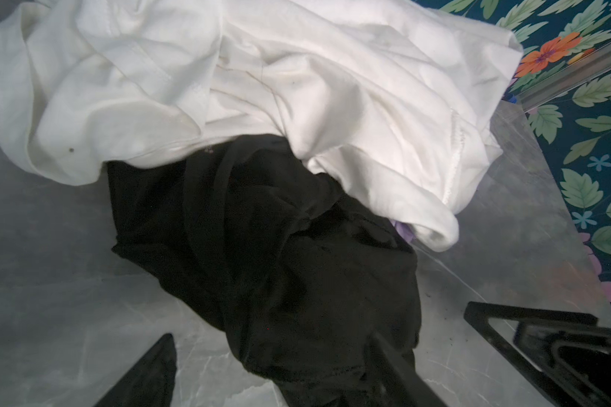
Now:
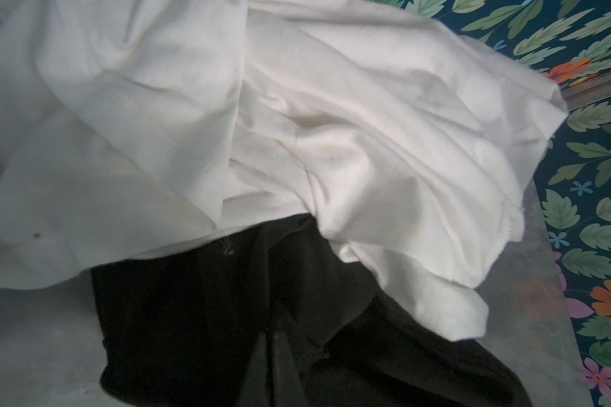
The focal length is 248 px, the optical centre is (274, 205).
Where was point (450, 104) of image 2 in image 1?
[399, 44]
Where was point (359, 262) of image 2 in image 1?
[325, 172]
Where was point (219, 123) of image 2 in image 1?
[203, 62]
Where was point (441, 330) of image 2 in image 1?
[392, 212]
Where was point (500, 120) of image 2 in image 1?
[460, 65]
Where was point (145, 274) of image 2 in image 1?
[148, 173]
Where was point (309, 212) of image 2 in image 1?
[279, 130]
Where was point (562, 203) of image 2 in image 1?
[581, 181]
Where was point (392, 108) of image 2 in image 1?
[341, 42]
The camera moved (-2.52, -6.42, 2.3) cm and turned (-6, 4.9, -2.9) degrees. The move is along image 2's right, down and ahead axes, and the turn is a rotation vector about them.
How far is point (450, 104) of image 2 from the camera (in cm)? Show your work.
Same point in image 1: (399, 44)
Lens distortion: small, but non-square pixels can throw off triangulation
Depth by eye ≈ 14.8 cm
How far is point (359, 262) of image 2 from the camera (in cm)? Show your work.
Same point in image 1: (325, 172)
Lens distortion: small
Corrected for the turn = (325, 172) rotated by (6, -4.9, 2.9) degrees = (306, 148)
Shift in y = 148 - 262 = -114 px
Pixels from centre = 148 - 205 = -57 px
Depth = (focal length × move down - pixels from centre × move ahead) / shift = (248 × (-6.42) - (-57) × 2.3) / (-114) = (-1592.16 - (-131.1)) / (-114) = -1461.06 / (-114) = 12.8 cm
